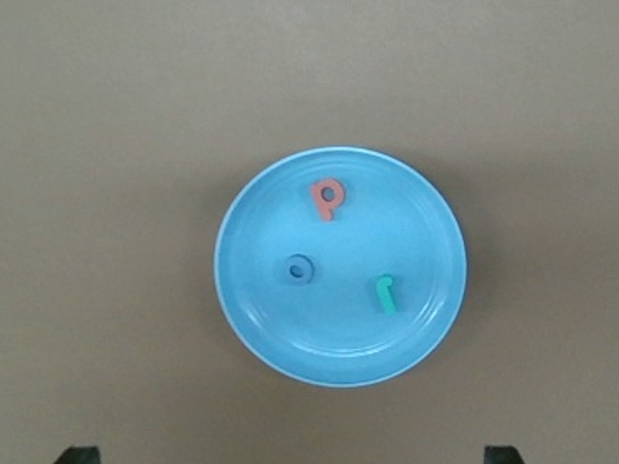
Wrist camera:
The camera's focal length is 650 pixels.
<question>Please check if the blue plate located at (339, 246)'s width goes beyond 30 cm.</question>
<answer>no</answer>
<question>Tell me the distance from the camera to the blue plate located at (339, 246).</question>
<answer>52.2 cm.</answer>
